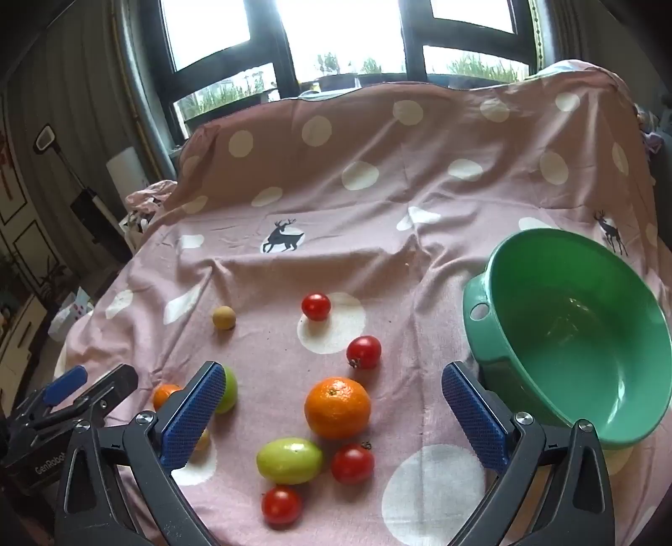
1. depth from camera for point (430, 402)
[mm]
166 millimeters
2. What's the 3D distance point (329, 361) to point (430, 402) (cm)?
10 centimeters
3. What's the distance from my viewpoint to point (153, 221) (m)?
0.52 meters
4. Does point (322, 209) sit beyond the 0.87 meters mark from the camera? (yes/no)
no
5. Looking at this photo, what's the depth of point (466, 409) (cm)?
8 centimeters
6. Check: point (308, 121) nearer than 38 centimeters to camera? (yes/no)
no
